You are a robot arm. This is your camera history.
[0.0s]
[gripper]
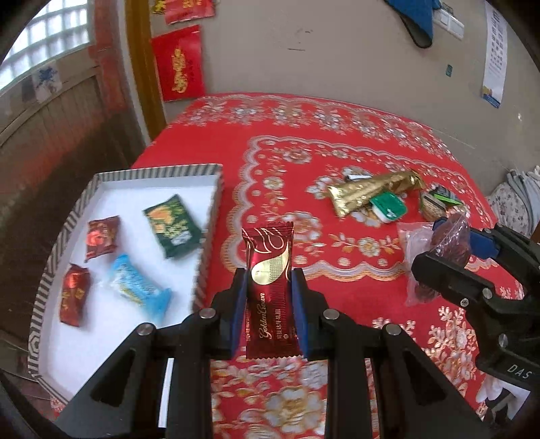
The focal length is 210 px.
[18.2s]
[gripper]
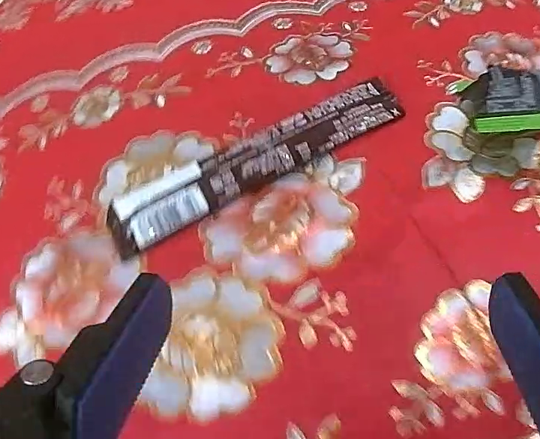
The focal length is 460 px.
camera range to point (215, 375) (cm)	16
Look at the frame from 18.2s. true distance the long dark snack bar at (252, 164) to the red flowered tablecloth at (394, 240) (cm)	7
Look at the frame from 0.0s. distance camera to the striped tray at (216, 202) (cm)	23
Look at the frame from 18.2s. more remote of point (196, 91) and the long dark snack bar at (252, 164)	point (196, 91)
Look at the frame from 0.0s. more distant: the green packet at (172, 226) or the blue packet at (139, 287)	green packet
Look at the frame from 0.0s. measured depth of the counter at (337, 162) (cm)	33
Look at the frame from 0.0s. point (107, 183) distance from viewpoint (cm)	26
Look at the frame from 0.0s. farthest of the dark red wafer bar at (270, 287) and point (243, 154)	point (243, 154)
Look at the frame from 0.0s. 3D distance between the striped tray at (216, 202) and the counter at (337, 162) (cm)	22
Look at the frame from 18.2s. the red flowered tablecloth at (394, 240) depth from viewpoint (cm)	18
